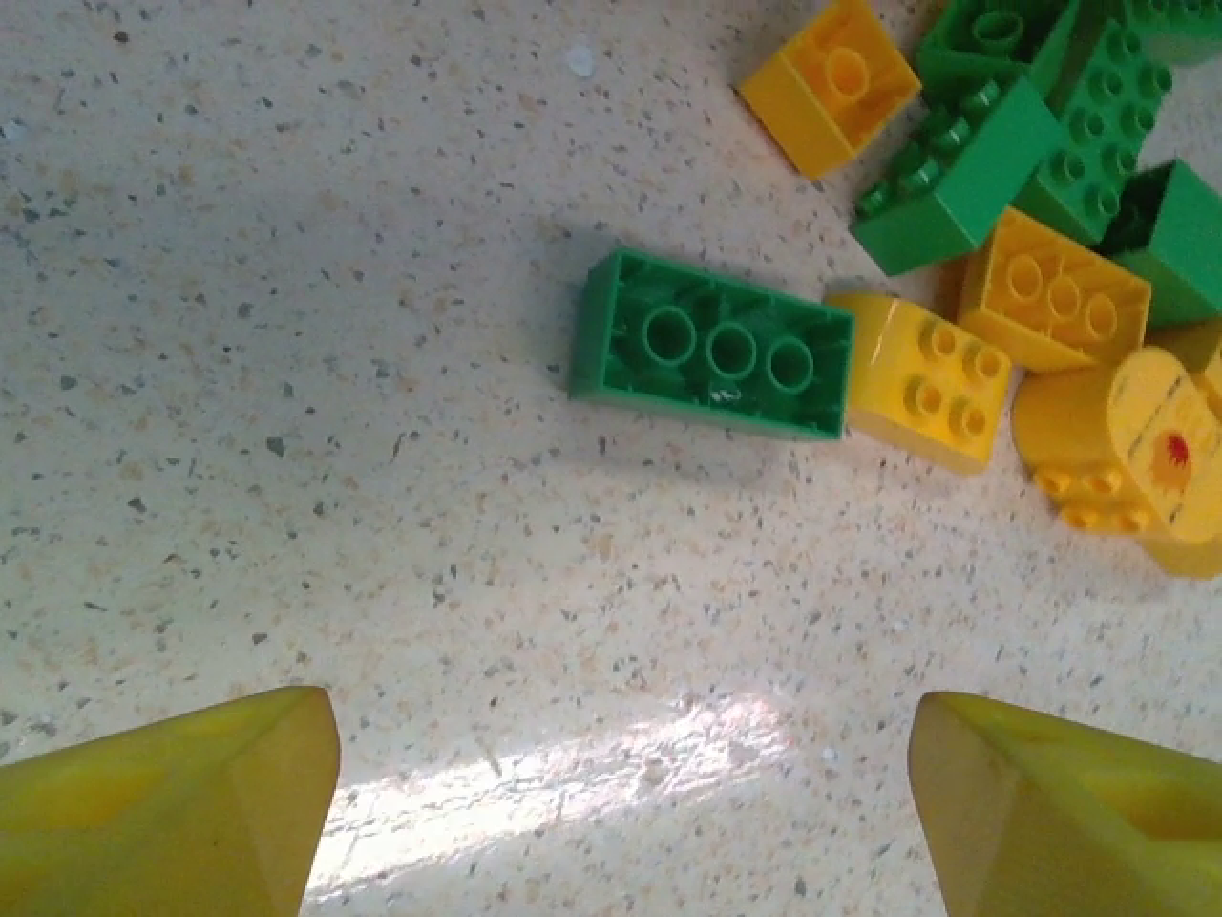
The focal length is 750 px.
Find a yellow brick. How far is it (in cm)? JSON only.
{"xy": [927, 379], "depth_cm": 19.4}
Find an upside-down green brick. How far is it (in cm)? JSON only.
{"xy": [711, 348], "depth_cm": 17.6}
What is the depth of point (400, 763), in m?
0.163
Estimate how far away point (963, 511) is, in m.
0.223
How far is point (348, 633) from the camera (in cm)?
16.0
